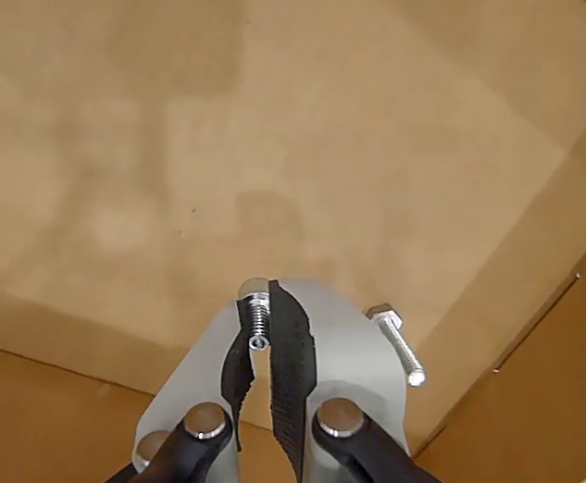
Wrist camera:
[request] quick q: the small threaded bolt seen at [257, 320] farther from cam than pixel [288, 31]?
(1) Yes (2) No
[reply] (2)
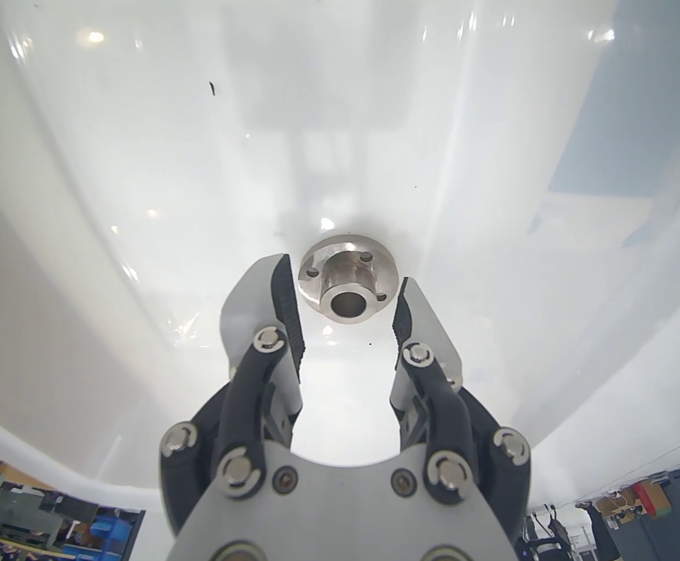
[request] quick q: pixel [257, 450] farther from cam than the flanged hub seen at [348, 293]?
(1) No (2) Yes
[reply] (1)
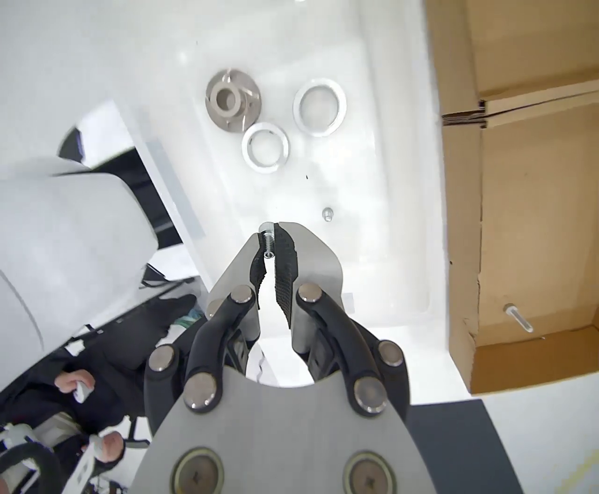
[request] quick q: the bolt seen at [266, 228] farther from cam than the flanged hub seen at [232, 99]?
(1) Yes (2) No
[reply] (2)
